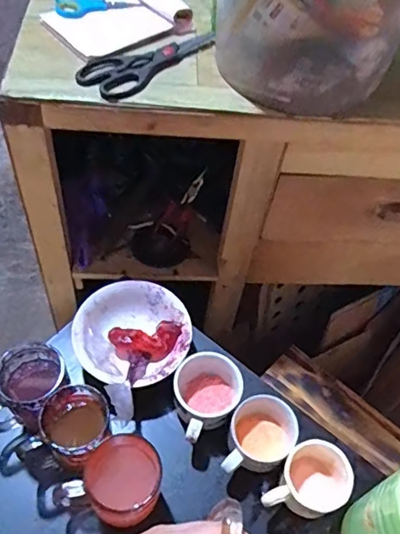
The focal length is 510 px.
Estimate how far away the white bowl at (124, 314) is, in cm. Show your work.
Edges: (70, 334), (192, 334)
True size across the line of sight: about 17.0 cm
Apparent size = 192 - 70 = 122 px
Distance from the camera = focal length * true size / apparent size = 510 * 17.0 / 122 = 71.1 cm
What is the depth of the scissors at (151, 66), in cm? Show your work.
Edges: (75, 79), (214, 45)
True size across the line of sight: about 17.8 cm
Apparent size = sqrt((214 - 75)^2 + (79 - 45)^2) = 143 px
Distance from the camera = focal length * true size / apparent size = 510 * 17.8 / 143 = 63.5 cm
